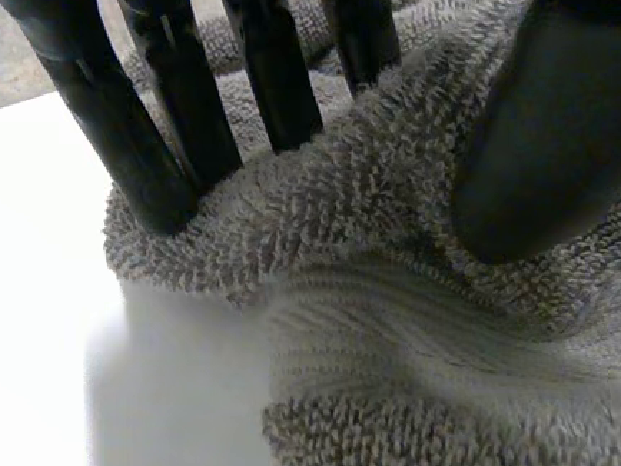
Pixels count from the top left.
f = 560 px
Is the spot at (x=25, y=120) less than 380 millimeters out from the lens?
No.
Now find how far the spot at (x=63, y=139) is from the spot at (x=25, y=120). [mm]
133 millimeters.
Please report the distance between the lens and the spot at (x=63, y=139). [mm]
391 millimeters.
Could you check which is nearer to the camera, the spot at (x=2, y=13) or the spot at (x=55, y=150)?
The spot at (x=55, y=150).
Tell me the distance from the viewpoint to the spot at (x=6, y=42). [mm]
582 millimeters.
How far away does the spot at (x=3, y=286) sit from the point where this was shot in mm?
212 millimeters.
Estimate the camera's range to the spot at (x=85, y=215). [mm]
253 millimeters.
